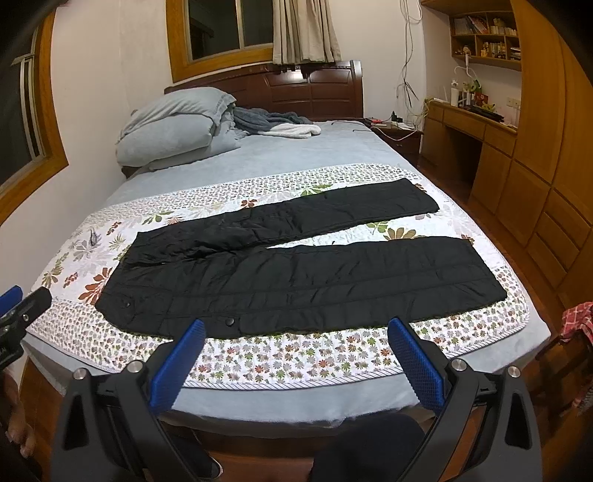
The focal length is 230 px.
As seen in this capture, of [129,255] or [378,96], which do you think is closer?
[129,255]

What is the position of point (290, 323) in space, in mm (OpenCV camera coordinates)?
(-7, 120, 376)

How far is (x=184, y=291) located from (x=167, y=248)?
0.613 feet

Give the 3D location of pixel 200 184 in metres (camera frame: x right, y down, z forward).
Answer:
(-0.428, -0.318, 0.944)

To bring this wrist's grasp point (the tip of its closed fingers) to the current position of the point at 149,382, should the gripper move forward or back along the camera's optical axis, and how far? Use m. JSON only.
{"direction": "back", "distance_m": 0.069}

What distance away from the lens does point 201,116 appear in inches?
41.96

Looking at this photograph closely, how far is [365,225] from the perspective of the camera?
55.9 cm

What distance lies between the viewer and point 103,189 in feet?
4.664

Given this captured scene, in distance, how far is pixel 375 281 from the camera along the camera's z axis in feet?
1.366

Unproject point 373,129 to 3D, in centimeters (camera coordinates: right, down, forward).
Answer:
(66.2, -104.5, 163.1)

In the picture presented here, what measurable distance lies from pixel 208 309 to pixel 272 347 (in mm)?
149

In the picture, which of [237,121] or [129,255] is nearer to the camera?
[129,255]

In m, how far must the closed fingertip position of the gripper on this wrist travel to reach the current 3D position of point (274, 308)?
0.283

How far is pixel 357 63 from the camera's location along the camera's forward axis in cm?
146.8

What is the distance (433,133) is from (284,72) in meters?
1.550

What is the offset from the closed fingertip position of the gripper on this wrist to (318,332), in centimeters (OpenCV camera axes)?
(3.9, 9.6, 23.7)

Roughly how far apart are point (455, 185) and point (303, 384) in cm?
227.8

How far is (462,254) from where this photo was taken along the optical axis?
1.407 ft

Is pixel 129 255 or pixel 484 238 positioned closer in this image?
pixel 484 238

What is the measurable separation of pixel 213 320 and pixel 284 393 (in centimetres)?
18.6

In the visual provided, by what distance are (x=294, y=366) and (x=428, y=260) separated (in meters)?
0.353

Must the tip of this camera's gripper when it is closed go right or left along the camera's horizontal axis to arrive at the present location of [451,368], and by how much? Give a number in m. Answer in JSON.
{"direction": "right", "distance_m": 0.057}

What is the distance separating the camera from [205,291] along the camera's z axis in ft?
1.456

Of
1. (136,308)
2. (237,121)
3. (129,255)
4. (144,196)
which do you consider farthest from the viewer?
(237,121)

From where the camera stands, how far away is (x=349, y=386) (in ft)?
0.967

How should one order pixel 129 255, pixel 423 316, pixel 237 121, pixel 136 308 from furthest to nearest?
pixel 237 121
pixel 129 255
pixel 136 308
pixel 423 316

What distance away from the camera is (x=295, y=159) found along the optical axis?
3.380ft
